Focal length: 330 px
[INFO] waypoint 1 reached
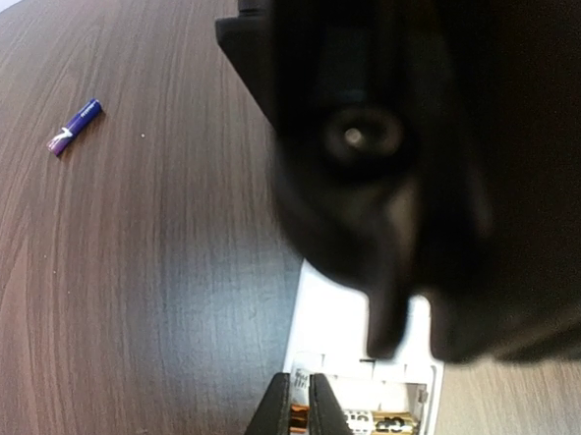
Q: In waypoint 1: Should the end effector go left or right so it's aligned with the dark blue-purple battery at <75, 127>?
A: left
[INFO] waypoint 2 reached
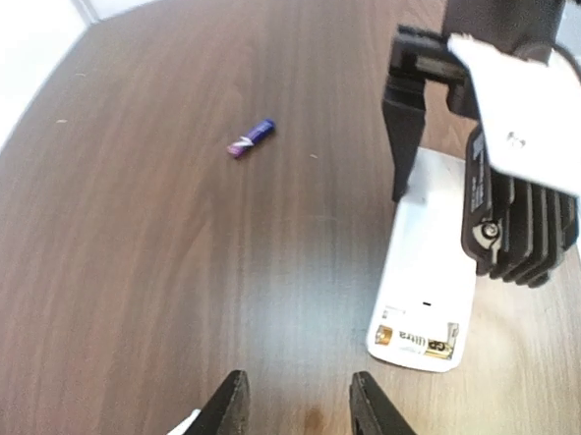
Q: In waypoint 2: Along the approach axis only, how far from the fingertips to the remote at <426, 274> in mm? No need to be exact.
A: 89
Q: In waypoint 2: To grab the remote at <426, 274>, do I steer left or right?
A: right
